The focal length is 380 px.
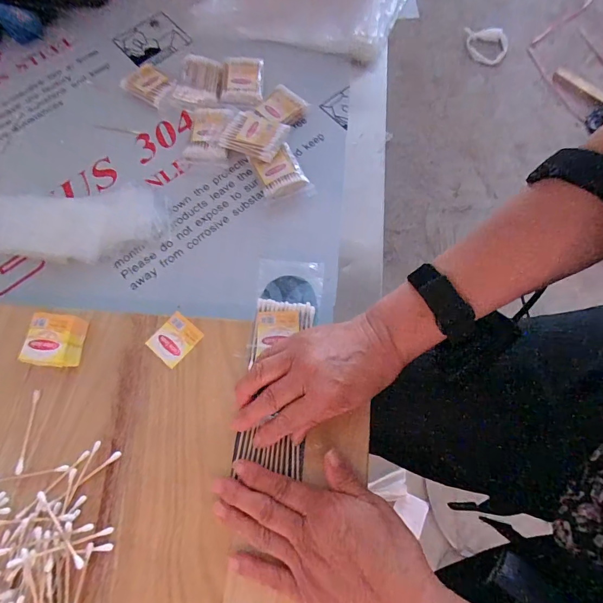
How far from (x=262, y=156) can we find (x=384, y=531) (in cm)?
41.4

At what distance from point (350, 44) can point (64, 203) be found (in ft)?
1.458

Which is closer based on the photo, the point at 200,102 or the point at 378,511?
the point at 378,511

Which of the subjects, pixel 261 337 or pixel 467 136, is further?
pixel 467 136

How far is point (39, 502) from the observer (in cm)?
31.3

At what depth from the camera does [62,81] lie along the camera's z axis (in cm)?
56.2

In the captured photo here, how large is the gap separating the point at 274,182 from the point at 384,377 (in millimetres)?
290

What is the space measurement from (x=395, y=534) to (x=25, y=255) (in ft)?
1.567

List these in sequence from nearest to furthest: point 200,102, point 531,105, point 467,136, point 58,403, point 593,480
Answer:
point 593,480 → point 58,403 → point 200,102 → point 467,136 → point 531,105

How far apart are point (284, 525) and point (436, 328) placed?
0.613 feet

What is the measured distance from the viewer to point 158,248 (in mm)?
463

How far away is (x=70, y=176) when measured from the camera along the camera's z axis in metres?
0.503

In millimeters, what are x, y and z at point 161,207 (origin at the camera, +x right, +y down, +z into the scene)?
(-175, -118, 478)

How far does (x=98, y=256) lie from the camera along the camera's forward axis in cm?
44.5

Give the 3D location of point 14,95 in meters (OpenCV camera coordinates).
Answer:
(-0.415, -0.298, 0.552)

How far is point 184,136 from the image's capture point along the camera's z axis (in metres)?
0.520

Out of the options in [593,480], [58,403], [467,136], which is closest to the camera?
[593,480]

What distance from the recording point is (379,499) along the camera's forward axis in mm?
290

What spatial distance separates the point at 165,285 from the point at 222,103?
0.271m

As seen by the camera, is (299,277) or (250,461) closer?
(250,461)

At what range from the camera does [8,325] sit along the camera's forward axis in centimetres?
37.0

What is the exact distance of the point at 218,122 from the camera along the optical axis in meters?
0.503

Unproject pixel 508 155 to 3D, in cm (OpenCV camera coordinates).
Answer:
(62.3, -44.0, 115.1)
